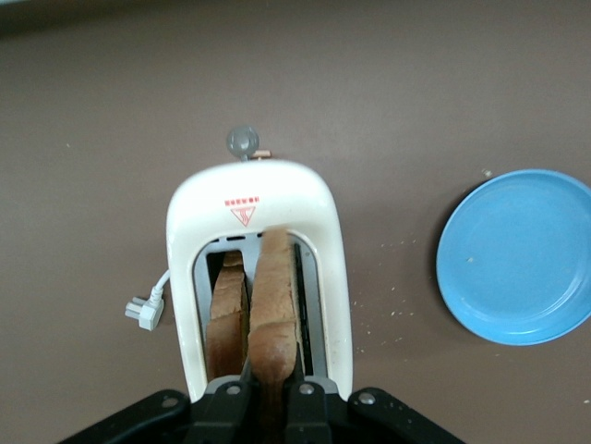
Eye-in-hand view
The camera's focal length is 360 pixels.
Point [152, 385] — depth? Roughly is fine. 43cm.
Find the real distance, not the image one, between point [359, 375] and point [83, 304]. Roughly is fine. 34cm.
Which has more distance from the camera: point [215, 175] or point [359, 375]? Point [359, 375].
